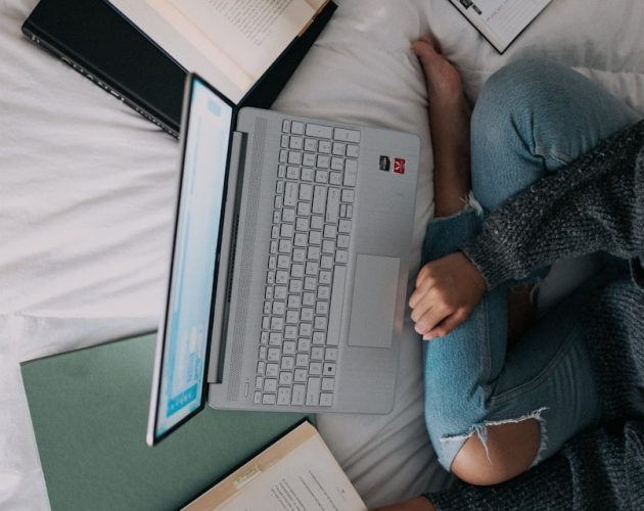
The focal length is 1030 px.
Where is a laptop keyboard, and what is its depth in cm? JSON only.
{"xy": [307, 265], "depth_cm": 121.5}
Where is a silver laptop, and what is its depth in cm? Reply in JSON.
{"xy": [282, 265], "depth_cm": 120.6}
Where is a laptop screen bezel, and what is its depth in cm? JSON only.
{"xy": [172, 263], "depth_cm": 102.0}
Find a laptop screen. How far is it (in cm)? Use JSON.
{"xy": [194, 258], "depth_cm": 108.0}
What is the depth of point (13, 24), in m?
1.218
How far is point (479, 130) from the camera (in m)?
1.251
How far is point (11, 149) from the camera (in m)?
1.225
